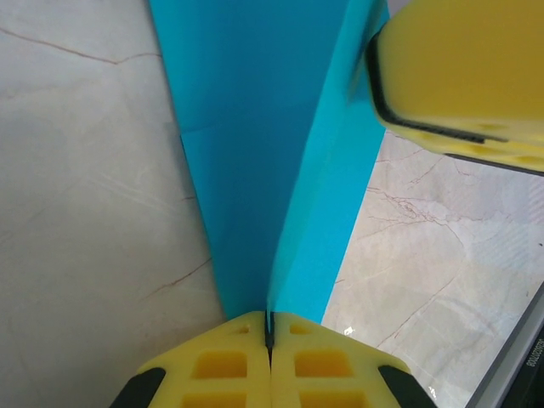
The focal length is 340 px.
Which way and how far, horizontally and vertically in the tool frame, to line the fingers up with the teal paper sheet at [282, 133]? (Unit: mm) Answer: right: 3, up: 53
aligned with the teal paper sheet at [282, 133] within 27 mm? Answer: No.
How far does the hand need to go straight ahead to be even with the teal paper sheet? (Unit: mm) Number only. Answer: 8
